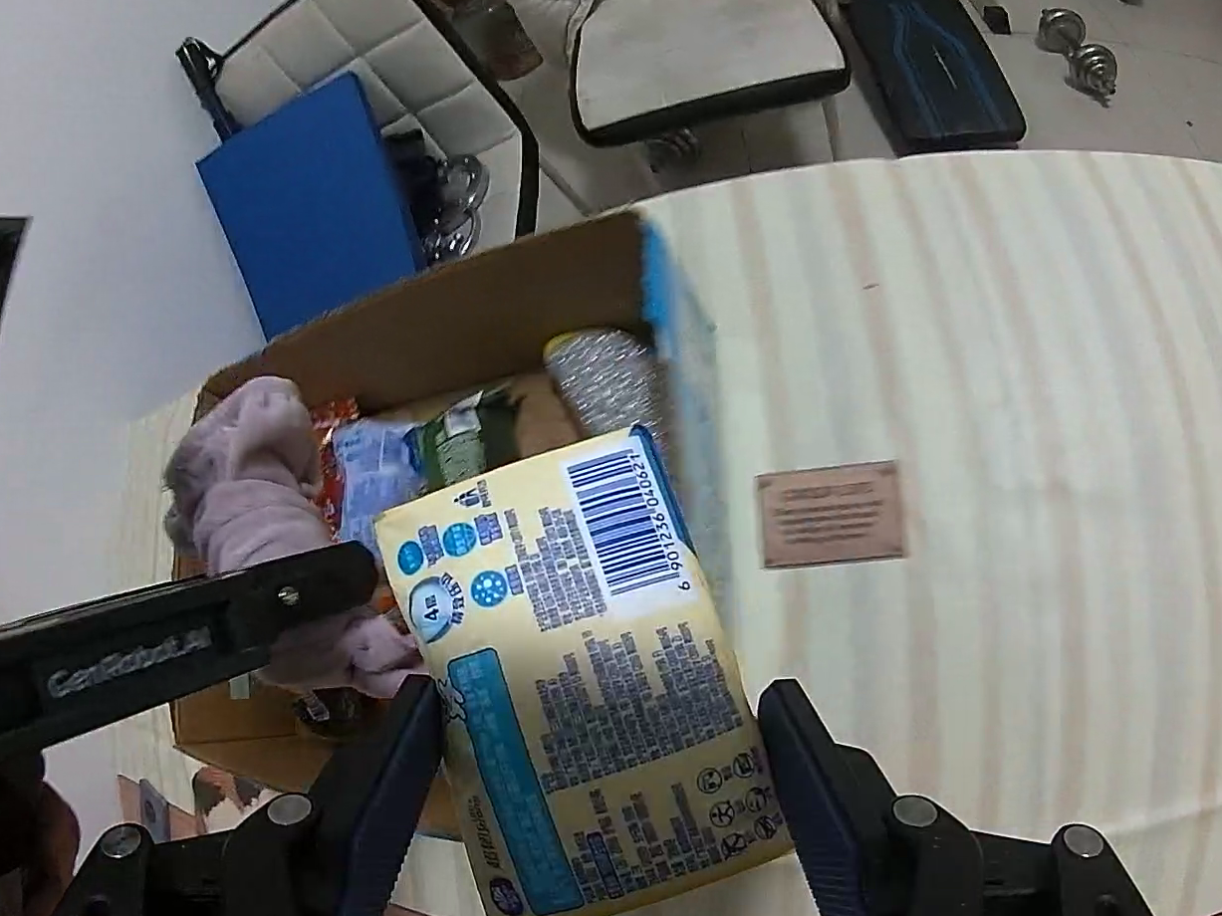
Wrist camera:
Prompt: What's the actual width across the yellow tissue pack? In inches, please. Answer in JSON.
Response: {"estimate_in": 2.1}

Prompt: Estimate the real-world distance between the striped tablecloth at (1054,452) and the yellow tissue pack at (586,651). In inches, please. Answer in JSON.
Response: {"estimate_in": 10.6}

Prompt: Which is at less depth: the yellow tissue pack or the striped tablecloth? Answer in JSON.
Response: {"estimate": "yellow tissue pack"}

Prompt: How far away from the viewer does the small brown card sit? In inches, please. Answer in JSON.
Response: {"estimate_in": 11.2}

